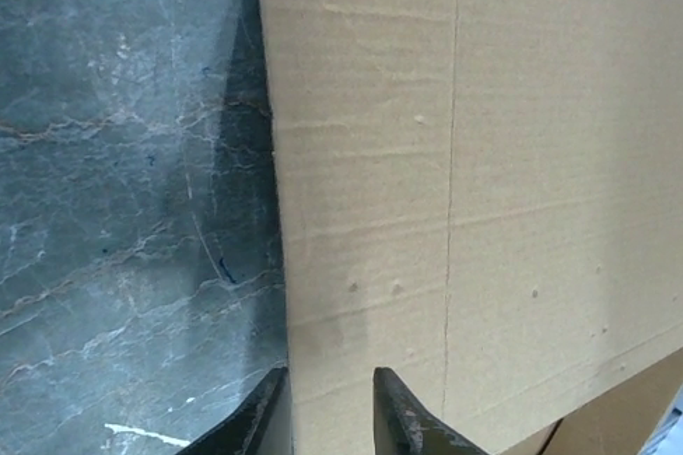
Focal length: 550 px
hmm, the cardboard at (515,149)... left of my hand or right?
Right
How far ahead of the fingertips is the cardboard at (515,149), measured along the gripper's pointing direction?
0.082m
